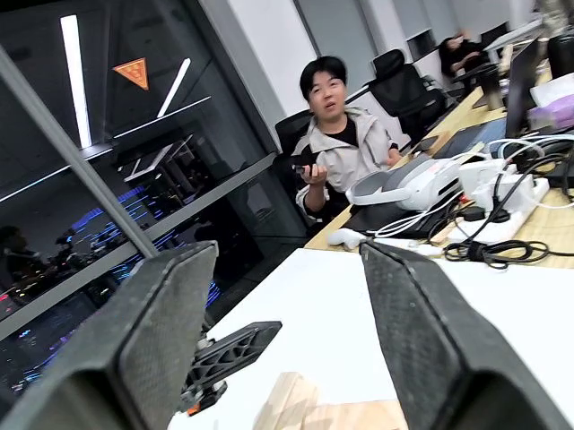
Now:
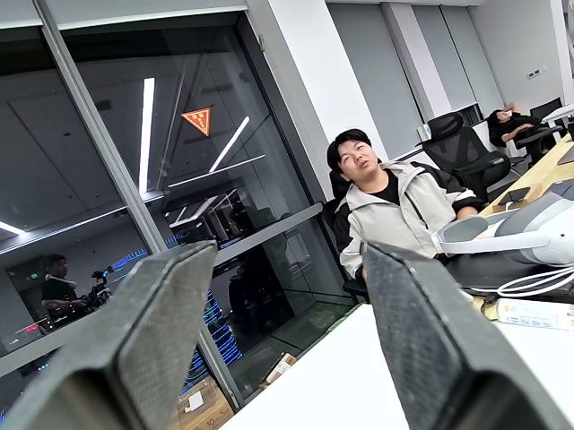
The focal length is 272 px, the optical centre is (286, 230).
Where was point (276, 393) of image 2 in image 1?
[231, 318]
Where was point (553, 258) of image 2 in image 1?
[415, 206]
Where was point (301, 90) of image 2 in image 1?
[242, 33]
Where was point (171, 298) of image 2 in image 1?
on the gripper
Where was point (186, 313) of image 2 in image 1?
on the gripper
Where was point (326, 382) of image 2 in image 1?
[264, 306]
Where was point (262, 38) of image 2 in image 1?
out of view
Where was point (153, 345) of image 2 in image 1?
on the gripper
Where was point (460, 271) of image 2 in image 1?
[364, 217]
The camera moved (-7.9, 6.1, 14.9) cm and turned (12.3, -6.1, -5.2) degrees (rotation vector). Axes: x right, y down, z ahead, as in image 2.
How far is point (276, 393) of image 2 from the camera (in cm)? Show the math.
Same point in image 1: (231, 318)
Lens distortion: small
With the camera's turn undone = (231, 318) rotated by (-12.3, 6.1, 5.2) degrees = (246, 381)
Disparity in x = 246 − 276 = -30 px
Pixels from centre = 246 − 286 = -40 px
Depth = (focal length × move right − pixels from centre × move ahead) / disparity = (272 × (-7.9) − (-40) × 14.9) / (-30) = (-2148.8 − (-596)) / (-30) = -1552.8 / (-30) = 51.8 cm
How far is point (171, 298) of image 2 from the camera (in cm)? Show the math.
Same point in image 1: it moves with the camera, so can't triangulate
Depth by eye ≈ 7.1 cm
